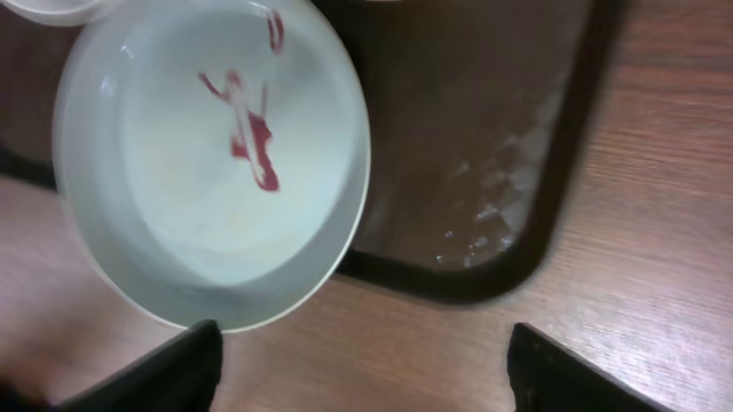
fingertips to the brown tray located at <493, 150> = 12.2cm
